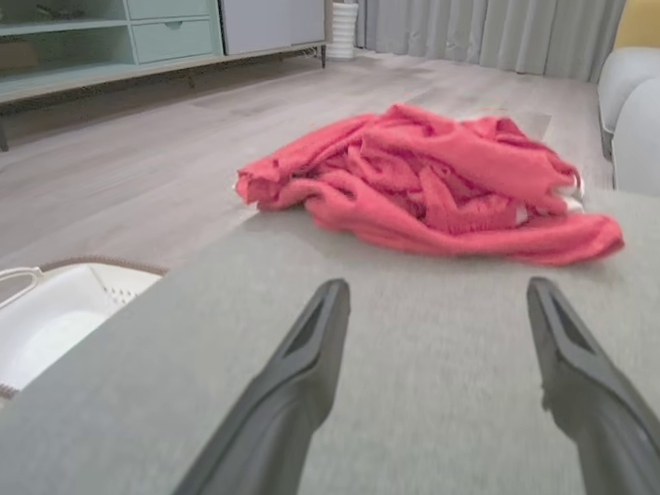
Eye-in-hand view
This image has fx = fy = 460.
Q1. How far away from the viewer does the garment located at (434,181) sit (inches)? Return JSON.
A1. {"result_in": 11.5}

Q2. How far away from the viewer does pixel (253,260) sit (inches)? Return JSON.
A2. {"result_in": 12.8}

Q3. How far away from the viewer does pixel (480,189) sit (inches)? Return JSON.
A3. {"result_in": 11.9}

Q4. How far away from the viewer does pixel (7,209) sit (inches)? Return JSON.
A4. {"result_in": 50.5}

